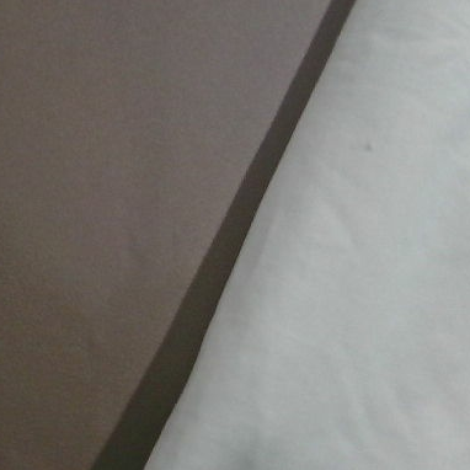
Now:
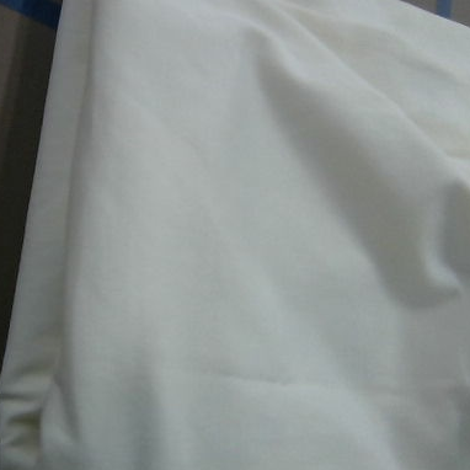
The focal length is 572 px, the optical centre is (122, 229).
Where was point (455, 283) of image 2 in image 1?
out of view
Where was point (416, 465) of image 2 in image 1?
out of view
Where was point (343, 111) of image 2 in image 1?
out of view
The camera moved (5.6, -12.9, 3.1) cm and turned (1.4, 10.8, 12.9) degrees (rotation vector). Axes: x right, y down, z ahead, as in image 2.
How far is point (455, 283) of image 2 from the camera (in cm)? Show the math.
In image 1: out of view, so can't triangulate
Estimated depth ≈ 23.6 cm
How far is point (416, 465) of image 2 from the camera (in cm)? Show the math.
In image 1: out of view, so can't triangulate
Estimated depth ≈ 21.8 cm
